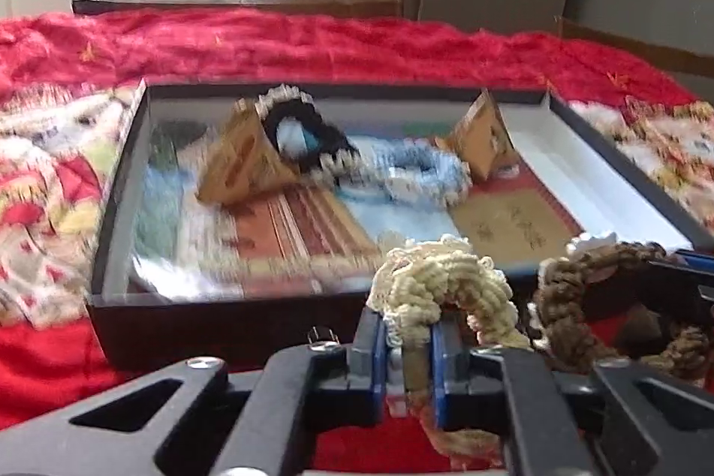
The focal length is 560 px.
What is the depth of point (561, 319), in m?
0.180
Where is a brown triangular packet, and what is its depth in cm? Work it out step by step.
Location: (244, 166)
Edges: (198, 187), (269, 141)
Size in pixels = √((269 - 198)² + (187 - 141)²) = 85 px
True size ≈ 4.8 cm
Distance from the camera = focal length · true size / size in pixels = 560 · 4.8 / 85 = 31.6 cm
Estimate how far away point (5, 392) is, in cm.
17.6
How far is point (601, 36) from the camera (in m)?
0.876
